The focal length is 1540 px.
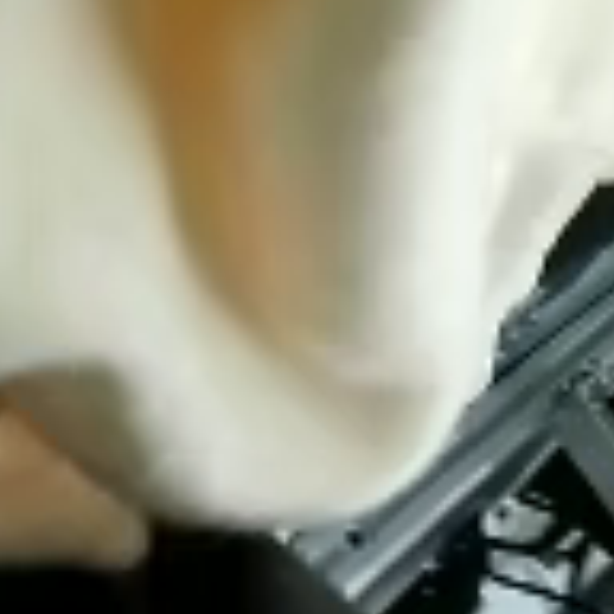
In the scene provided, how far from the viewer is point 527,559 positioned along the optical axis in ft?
2.475

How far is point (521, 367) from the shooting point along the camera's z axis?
0.553 metres

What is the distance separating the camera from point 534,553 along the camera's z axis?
756mm

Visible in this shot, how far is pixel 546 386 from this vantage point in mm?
557

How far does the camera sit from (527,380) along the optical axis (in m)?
0.553

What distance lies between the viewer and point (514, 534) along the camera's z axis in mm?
738

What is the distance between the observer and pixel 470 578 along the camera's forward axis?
0.708 meters
